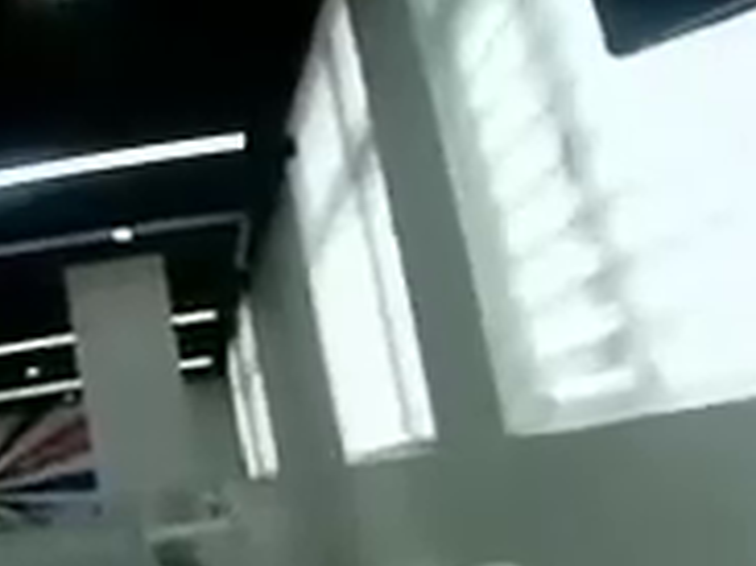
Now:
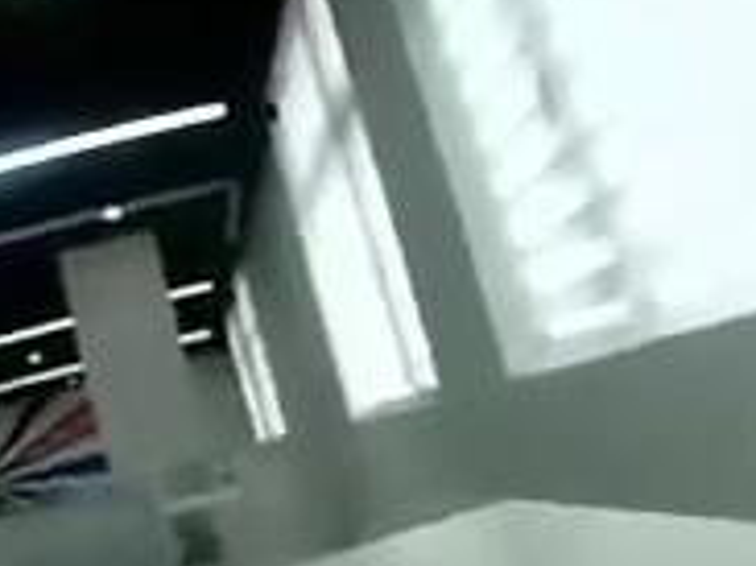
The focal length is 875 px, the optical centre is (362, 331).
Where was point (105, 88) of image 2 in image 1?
[123, 110]
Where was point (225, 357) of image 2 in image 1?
[223, 386]
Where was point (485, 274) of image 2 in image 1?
[491, 328]
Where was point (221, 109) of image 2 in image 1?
[238, 140]
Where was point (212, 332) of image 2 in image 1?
[213, 360]
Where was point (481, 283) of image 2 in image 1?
[486, 336]
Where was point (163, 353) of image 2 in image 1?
[162, 377]
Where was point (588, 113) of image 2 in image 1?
[607, 179]
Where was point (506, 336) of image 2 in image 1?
[508, 394]
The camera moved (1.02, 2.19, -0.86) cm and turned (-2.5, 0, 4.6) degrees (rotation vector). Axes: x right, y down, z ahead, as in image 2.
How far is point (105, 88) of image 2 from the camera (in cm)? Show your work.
In image 1: (123, 110)
Lens distortion: too large to triangulate
Depth by eye ~ 389.1 cm
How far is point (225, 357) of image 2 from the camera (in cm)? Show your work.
In image 1: (223, 386)
Lens distortion: small
Without the rotation = (223, 386) rotated by (2.5, 0, -4.6) degrees = (227, 359)
Shift in x = 227 - 225 = 2 px, too small to triangulate
Depth by eye ~ 561.3 cm
